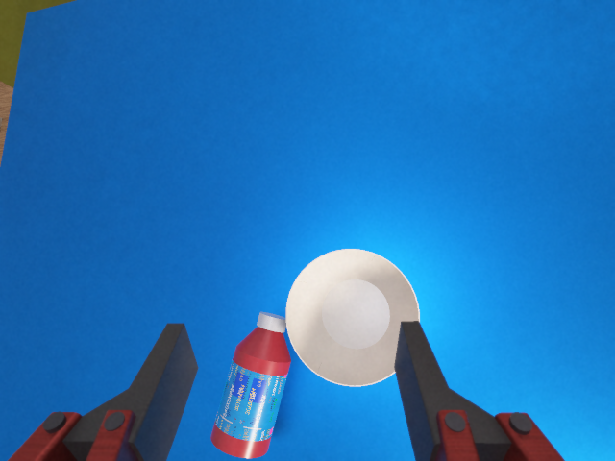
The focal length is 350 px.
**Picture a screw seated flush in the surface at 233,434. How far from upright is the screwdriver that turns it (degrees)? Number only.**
3

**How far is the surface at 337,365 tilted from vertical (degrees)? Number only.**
27

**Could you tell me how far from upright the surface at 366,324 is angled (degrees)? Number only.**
90

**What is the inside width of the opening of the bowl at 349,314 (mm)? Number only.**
120

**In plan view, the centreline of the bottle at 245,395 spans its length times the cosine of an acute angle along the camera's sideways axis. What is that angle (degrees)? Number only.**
75

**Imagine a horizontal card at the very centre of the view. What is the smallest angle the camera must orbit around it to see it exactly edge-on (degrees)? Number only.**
72

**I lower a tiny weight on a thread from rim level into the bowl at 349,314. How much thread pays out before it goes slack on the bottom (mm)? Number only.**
53

